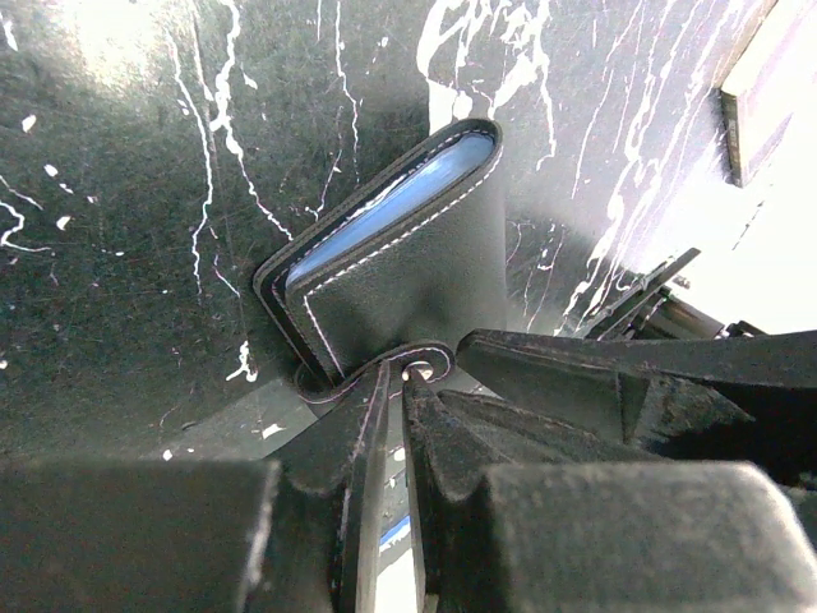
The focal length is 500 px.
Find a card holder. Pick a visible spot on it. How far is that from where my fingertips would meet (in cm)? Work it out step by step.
Where the fingertips would meet: at (393, 373), depth ≈ 14.9 cm
Card holder: at (401, 267), depth ≈ 12.7 cm
Forward = object depth − fingertip depth = 12.7 − 14.9 = -2.2 cm
Right of the fingertips ≈ 0.2 cm
Down from the fingertips ≈ -3.0 cm
Straight-line distance = √(forward² + right² + down²) = √((-2.2)² + 0.2² + (-3.0)²) = 3.7 cm
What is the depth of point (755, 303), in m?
0.65
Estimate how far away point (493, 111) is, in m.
0.15
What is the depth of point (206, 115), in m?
0.09
